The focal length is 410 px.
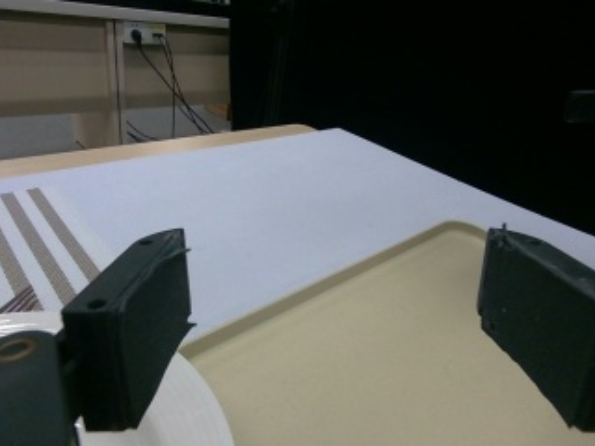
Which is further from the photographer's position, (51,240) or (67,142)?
(67,142)

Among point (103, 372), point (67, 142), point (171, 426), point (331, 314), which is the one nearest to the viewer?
point (103, 372)

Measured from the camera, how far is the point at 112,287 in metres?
0.072

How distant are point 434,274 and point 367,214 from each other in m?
0.120

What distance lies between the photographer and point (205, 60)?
1880 mm

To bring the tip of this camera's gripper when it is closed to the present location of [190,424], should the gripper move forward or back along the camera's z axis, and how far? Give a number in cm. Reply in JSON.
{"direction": "forward", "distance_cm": 7.4}

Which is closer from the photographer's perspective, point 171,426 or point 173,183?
point 171,426

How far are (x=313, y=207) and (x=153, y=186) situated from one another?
7.14 inches

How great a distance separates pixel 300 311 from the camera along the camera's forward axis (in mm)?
307

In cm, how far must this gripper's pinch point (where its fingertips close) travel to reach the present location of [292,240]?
28.7

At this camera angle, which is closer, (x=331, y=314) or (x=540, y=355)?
(x=540, y=355)

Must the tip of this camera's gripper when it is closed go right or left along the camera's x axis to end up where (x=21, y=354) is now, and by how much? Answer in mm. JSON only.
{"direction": "left", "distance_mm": 52}

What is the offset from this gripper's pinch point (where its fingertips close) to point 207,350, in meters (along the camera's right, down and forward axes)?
(-0.069, 0.075, 0.147)

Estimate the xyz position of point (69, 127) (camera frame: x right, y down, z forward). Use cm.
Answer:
(-91.9, -38.7, 163.1)

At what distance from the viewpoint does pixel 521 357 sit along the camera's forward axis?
8.5 cm

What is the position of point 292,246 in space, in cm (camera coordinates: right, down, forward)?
(-0.4, 2.2, 39.1)

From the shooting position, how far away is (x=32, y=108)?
4.855ft

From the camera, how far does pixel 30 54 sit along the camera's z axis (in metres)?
1.396

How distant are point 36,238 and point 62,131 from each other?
149.4cm

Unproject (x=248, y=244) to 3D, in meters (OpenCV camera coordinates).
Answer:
(-0.046, 0.020, 0.384)

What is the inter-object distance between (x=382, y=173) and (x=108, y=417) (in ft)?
1.848

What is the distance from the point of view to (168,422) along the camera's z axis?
190mm

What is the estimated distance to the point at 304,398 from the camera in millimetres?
243

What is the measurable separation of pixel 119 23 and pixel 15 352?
180.8 centimetres

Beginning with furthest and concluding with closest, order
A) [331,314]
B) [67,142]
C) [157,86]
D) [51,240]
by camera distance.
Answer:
[157,86]
[67,142]
[51,240]
[331,314]

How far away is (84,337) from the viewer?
65 mm

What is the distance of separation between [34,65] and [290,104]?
0.918m
